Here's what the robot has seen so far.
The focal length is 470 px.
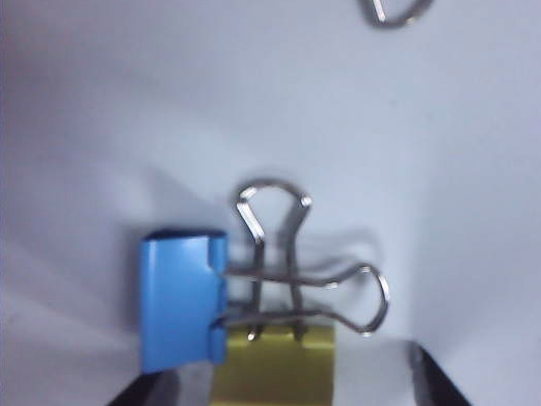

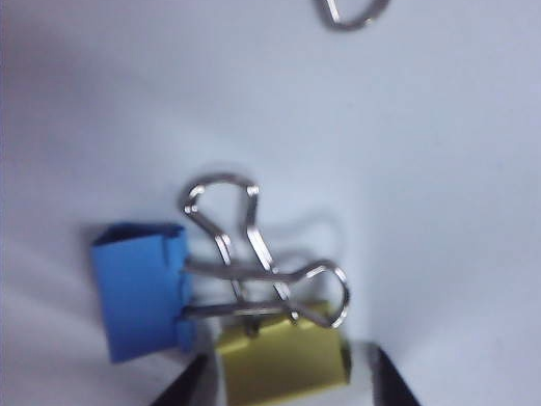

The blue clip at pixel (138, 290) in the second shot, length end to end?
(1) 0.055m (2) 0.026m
(2) 0.026m
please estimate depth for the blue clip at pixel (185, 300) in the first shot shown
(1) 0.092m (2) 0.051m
(1) 0.092m
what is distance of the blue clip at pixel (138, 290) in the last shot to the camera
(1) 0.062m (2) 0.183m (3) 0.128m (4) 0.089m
(4) 0.089m
